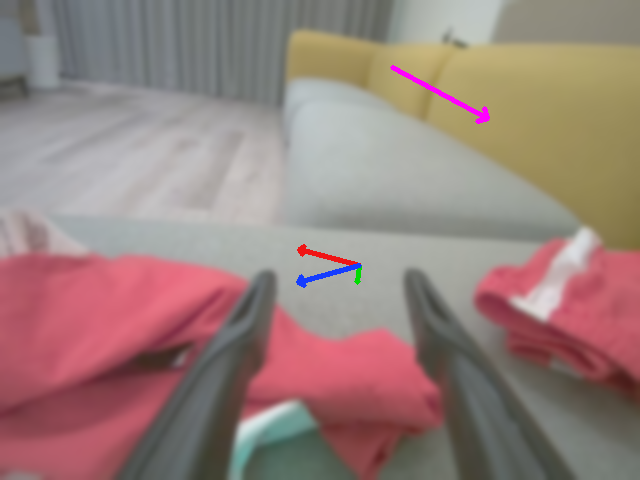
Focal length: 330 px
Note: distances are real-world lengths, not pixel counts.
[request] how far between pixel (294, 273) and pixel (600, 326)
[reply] about 18.9 centimetres
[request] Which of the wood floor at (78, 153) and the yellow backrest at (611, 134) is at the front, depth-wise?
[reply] the yellow backrest
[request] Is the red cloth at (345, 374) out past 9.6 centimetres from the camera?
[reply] yep
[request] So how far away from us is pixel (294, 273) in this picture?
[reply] about 25.0 centimetres
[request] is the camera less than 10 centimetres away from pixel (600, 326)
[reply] nope
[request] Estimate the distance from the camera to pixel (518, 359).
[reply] about 18.9 centimetres
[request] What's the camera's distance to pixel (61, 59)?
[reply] about 297.4 centimetres
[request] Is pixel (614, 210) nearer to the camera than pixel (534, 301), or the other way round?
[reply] pixel (534, 301)
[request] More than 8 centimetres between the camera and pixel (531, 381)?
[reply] yep
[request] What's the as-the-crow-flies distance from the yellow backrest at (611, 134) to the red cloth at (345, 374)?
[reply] about 81.3 centimetres
